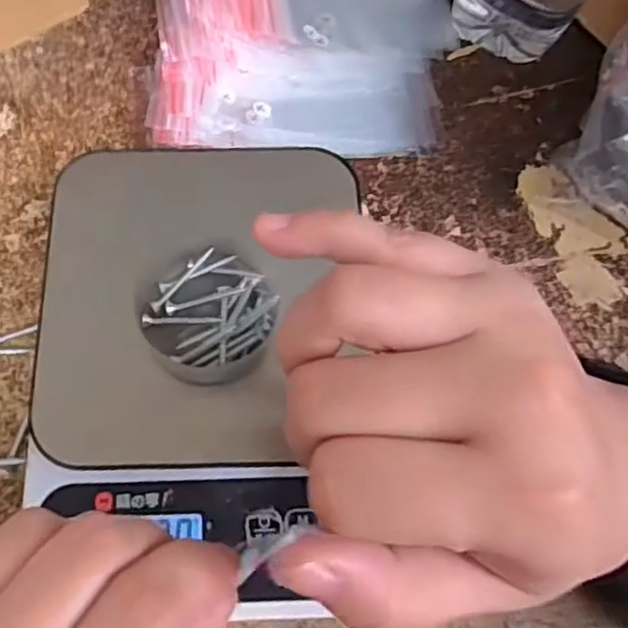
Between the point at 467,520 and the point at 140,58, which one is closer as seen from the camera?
the point at 467,520

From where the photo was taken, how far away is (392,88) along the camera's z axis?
1.163 ft

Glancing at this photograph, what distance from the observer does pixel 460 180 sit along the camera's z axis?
0.352m

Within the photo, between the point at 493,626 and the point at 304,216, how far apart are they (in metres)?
0.200

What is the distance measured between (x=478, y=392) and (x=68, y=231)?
0.661 ft

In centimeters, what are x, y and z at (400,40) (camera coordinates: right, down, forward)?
(4.7, -15.8, 36.3)

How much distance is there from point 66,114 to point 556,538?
299 millimetres

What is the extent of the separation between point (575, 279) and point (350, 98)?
0.474 feet

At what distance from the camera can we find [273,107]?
0.337 metres

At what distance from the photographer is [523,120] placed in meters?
0.367

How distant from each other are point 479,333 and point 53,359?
0.589 ft

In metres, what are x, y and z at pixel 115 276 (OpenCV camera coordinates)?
(-0.087, -0.018, 0.278)

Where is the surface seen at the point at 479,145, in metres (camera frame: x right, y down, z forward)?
(0.087, -0.095, 0.359)

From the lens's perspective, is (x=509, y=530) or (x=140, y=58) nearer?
(x=509, y=530)

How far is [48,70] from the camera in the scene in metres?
0.338

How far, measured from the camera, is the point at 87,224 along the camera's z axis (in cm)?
28.5

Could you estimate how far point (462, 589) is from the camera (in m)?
0.167

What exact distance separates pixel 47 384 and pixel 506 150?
0.258 metres

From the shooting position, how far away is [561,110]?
14.63 inches

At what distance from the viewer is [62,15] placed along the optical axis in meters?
0.349
